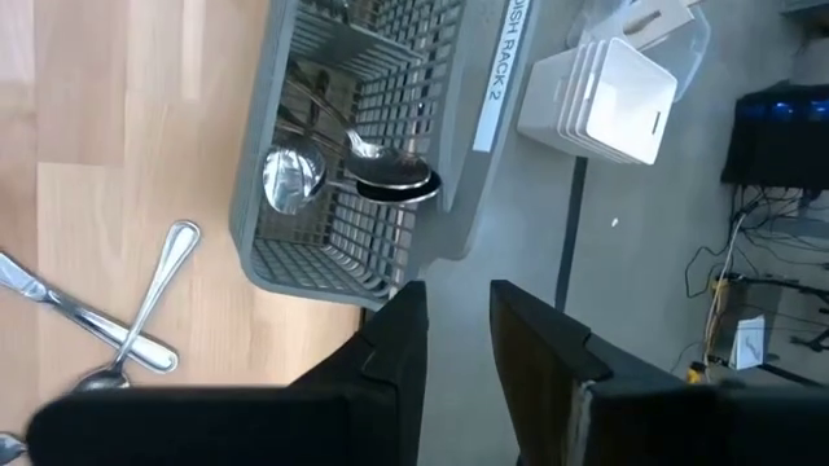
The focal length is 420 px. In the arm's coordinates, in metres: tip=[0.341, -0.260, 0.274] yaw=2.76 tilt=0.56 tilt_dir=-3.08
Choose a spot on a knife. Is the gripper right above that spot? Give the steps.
Knife: at (153, 355)
Spot straight below the gripper: (264, 216)
Error right in the picture ≈ -0.087 m
Error up in the picture ≈ -0.106 m
Picture right, in the arm's axes = (cos(yaw), sin(yaw)) = (cos(2.76), sin(2.76)) = (-0.928, 0.372)
Picture up, in the arm's axes = (-sin(yaw), cos(yaw)) = (-0.372, -0.928)
Move = error right × picture right + error up × picture up = -0.087 × (-0.928, 0.372) + (-0.106) × (-0.372, -0.928) = (0.120, 0.066) m
Target = tip + move = (0.341, -0.260) + (0.120, 0.066) = (0.461, -0.194) m
Length of the move = √(0.120² + 0.066²) = 0.137 m
Lined up (within 0.02 m)? 0.137 ≥ 0.02, so no
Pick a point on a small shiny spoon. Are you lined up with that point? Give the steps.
Small shiny spoon: at (108, 377)
Spot straight below the gripper: (264, 216)
Error right in the picture ≈ -0.116 m
Error up in the picture ≈ -0.117 m
Picture right, in the arm's axes = (cos(yaw), sin(yaw)) = (cos(2.76), sin(2.76)) = (-0.928, 0.372)
Picture up, in the arm's axes = (-sin(yaw), cos(yaw)) = (-0.372, -0.928)
Move = error right × picture right + error up × picture up = -0.116 × (-0.928, 0.372) + (-0.117) × (-0.372, -0.928) = (0.151, 0.065) m
Target = tip + move = (0.341, -0.260) + (0.151, 0.065) = (0.492, -0.195) m
Length of the move = √(0.151² + 0.065²) = 0.164 m
Lined up (within 0.02 m)? 0.164 ≥ 0.02, so no
